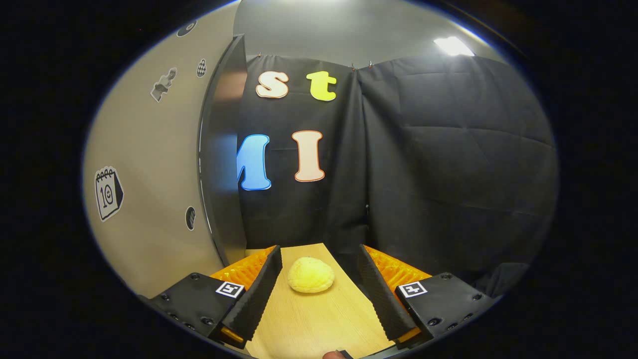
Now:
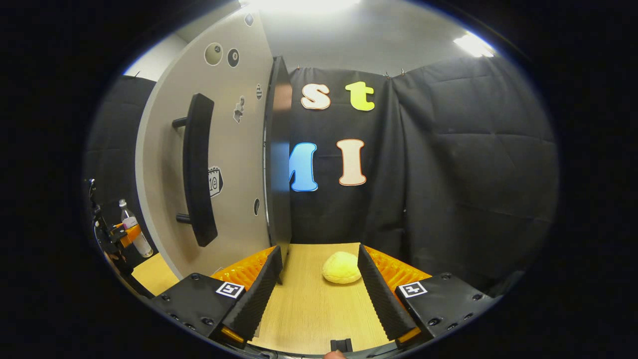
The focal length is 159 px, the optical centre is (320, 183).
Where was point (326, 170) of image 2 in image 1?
[280, 165]
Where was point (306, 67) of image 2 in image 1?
[267, 55]
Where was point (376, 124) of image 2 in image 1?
[336, 116]
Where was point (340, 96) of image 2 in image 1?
[299, 85]
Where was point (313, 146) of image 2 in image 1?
[265, 139]
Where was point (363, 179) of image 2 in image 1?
[321, 174]
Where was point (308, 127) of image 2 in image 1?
[260, 118]
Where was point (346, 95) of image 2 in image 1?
[306, 85]
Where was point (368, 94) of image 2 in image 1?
[329, 84]
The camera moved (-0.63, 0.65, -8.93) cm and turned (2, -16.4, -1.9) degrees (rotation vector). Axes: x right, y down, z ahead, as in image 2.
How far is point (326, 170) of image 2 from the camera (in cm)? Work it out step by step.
Match in image 1: (280, 165)
Lens distortion: small
Corrected for the turn = (280, 165) rotated by (-2, 16.4, 1.9) degrees = (327, 171)
Disparity in x = 327 - 326 = 1 px, too small to triangulate
Depth ≈ 84.8 cm
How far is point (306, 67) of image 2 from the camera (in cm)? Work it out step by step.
Match in image 1: (267, 55)
Lens distortion: too large to triangulate
Depth ≈ 83.6 cm
